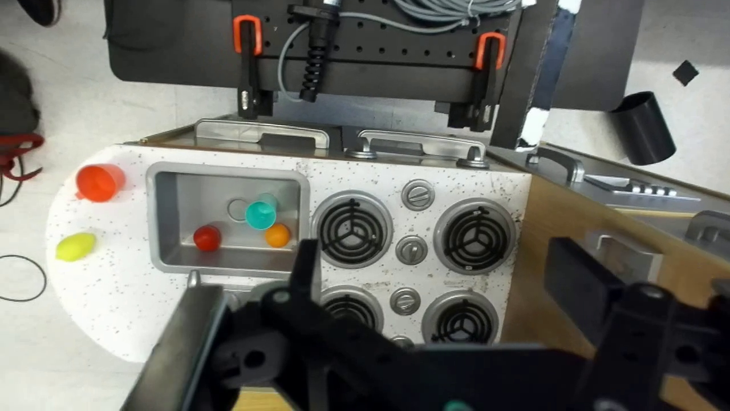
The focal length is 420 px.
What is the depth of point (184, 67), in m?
0.467
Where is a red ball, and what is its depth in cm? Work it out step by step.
Position in the image: (207, 238)
Opposite edges: (193, 238), (220, 238)
Size in pixels = 220 - 193 = 27 px
Actual size: about 4.5 cm
Depth = focal length * actual size / size in pixels = 420 * 4.5 / 27 = 70.0 cm
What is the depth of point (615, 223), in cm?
45.9
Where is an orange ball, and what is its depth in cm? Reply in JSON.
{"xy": [278, 234], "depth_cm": 70.3}
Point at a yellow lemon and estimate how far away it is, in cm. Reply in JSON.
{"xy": [76, 247], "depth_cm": 64.0}
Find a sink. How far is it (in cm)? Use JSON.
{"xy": [152, 229], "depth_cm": 66.0}
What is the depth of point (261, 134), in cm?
74.6
